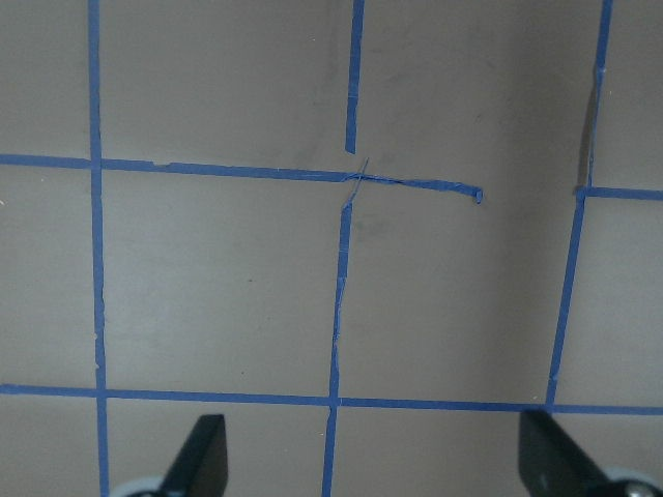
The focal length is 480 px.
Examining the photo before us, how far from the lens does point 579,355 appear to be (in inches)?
20.48

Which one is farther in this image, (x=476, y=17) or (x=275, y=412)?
(x=275, y=412)

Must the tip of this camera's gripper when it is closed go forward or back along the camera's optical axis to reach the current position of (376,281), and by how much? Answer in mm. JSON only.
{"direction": "forward", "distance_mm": 336}

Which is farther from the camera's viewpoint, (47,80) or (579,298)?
(579,298)

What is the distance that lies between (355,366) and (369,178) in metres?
0.20

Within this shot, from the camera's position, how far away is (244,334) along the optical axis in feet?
1.65

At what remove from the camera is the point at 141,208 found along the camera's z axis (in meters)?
0.47

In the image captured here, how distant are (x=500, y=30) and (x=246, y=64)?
0.24 metres

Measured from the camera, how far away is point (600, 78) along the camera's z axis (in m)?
0.47

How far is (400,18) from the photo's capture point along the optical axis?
45.0 cm

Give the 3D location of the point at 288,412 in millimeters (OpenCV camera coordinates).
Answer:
(-48, 175, 520)

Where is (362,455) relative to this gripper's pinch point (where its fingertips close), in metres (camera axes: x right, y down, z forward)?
(0.020, 0.169, 0.372)

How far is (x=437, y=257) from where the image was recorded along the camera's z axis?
0.49 meters

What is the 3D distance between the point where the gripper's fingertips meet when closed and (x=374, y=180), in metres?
0.34

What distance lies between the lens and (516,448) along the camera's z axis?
53.8 centimetres

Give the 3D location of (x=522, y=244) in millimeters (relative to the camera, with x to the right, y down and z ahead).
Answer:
(195, -6, 495)

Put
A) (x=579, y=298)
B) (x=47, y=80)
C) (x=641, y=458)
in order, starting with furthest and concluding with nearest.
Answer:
1. (x=641, y=458)
2. (x=579, y=298)
3. (x=47, y=80)

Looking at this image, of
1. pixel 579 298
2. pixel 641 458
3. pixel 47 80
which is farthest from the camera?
pixel 641 458

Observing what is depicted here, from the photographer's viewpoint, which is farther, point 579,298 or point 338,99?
point 579,298

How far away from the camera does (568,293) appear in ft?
1.66

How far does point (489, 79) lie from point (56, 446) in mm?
589

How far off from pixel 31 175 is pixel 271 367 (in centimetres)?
30.3

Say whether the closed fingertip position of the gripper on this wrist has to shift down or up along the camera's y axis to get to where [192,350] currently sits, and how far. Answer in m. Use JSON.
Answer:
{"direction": "down", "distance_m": 0.047}

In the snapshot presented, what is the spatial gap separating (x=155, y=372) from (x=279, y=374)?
12.9 cm

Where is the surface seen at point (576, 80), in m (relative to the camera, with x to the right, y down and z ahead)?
(0.237, -0.166, 0.467)

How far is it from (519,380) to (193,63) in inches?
18.36

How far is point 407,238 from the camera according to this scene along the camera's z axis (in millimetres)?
490
